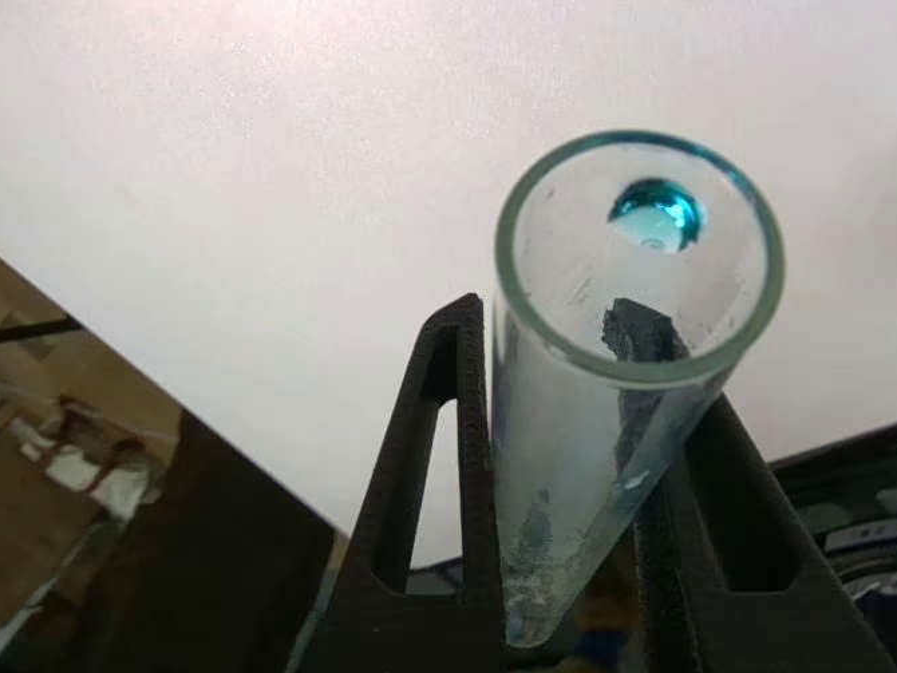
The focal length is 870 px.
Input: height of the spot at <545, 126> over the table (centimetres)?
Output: 0.0
